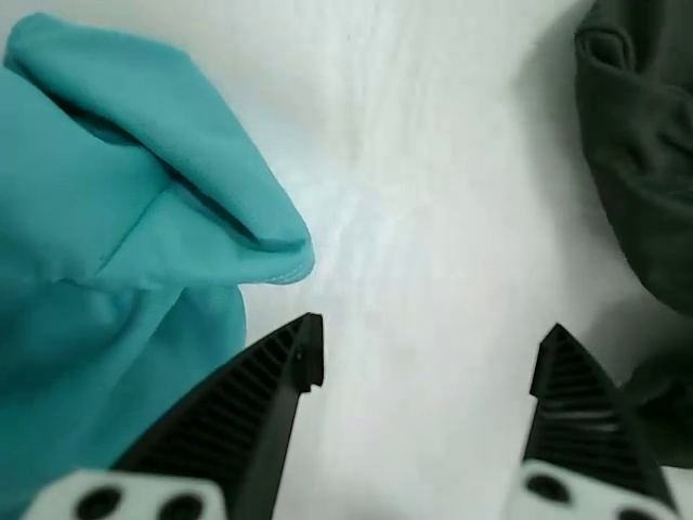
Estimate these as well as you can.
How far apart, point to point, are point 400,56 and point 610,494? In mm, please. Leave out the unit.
141

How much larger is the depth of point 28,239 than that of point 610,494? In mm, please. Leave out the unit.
43

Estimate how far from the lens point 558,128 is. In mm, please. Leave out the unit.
174

